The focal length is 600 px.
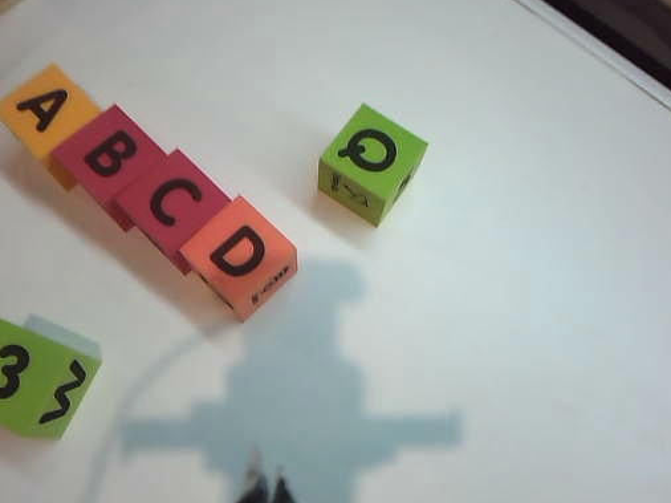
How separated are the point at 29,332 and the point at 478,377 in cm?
27.4

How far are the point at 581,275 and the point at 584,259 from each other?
0.012 meters

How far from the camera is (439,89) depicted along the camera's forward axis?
46.0cm

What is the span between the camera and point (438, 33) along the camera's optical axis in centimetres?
47.5

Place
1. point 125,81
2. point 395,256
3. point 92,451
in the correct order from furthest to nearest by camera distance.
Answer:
1. point 125,81
2. point 395,256
3. point 92,451

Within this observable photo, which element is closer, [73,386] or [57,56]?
[73,386]

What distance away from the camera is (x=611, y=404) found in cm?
39.4

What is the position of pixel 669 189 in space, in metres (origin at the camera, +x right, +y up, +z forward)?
(0.241, 0.045, 0.443)

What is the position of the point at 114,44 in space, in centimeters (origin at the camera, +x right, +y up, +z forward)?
(-16.7, 15.6, 45.7)

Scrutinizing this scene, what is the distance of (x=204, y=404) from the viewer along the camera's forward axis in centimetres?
38.0

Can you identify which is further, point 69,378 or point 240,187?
point 240,187

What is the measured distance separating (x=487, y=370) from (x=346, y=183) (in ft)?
0.502

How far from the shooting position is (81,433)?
371 mm

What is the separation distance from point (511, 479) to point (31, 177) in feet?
1.240

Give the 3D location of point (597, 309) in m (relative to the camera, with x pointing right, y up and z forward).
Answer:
(0.177, -0.040, 0.413)

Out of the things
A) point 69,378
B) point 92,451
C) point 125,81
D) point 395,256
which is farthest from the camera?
point 125,81

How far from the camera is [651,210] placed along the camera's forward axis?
43.7cm

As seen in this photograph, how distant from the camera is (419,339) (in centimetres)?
40.0

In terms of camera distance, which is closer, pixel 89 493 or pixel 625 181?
pixel 89 493

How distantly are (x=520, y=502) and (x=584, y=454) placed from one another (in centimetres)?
5.1

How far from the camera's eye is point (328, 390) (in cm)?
38.7

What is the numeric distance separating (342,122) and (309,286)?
12.7cm

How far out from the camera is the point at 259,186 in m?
0.428
